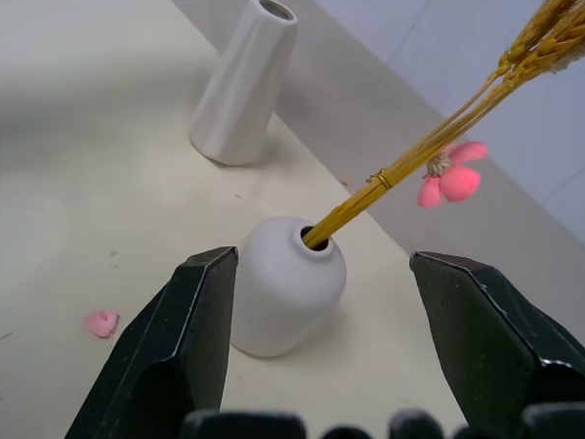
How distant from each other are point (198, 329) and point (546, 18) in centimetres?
19.2

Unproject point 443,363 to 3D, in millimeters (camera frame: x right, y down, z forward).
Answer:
(35, 33, 88)

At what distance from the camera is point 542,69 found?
6.78 inches

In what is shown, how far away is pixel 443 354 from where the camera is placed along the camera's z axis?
0.09m

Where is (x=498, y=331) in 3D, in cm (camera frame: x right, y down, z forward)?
(3.6, 2.0, 6.6)

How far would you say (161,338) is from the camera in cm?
6.3

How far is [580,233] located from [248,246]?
653 mm

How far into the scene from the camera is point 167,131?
0.38m

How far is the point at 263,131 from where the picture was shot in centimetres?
37.3

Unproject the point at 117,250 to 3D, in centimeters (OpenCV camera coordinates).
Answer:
(-12.6, 2.3, 27.8)

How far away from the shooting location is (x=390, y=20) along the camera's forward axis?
748 millimetres

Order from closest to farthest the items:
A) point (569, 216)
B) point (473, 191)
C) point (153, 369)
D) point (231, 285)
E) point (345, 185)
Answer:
point (153, 369) → point (231, 285) → point (473, 191) → point (345, 185) → point (569, 216)

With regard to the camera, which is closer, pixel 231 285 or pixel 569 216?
pixel 231 285

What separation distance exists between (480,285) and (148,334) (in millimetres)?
61

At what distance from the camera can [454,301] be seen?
0.266 feet

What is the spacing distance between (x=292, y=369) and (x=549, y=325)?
23.4 centimetres

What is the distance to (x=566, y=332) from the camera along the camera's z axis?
2.52 inches

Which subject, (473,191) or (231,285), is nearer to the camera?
(231,285)

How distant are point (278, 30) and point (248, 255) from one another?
0.606 ft

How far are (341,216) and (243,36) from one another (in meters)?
0.18

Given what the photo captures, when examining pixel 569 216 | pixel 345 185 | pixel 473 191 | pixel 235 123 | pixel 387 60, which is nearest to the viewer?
pixel 473 191

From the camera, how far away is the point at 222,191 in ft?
1.20

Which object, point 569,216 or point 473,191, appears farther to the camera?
point 569,216
